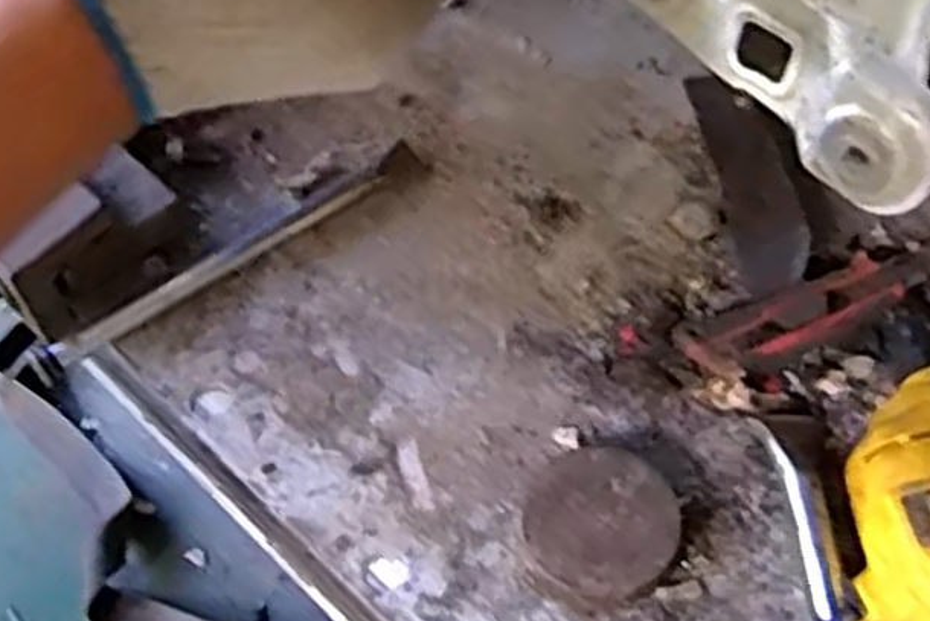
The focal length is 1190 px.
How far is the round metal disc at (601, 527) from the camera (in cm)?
62.4
